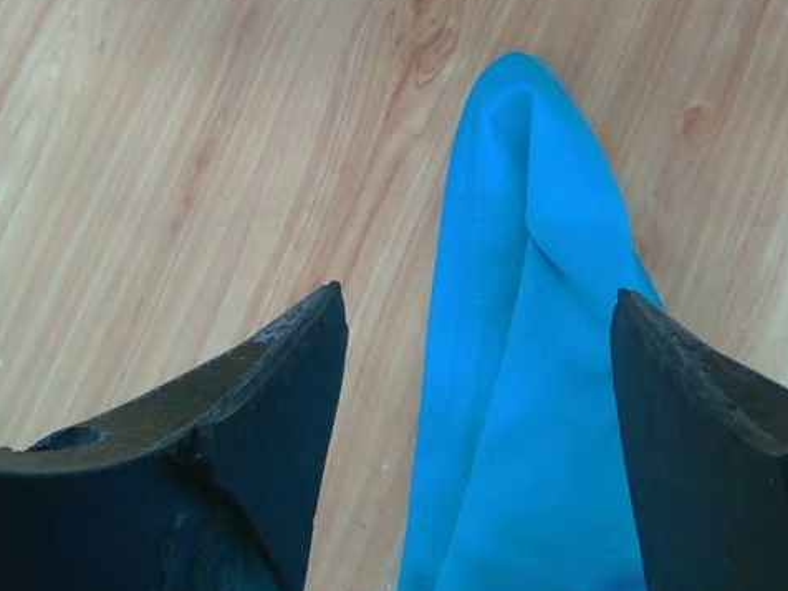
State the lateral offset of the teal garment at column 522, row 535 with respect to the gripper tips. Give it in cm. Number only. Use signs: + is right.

+1.2

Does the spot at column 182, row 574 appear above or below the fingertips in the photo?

below

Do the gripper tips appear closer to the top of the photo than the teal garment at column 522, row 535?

yes

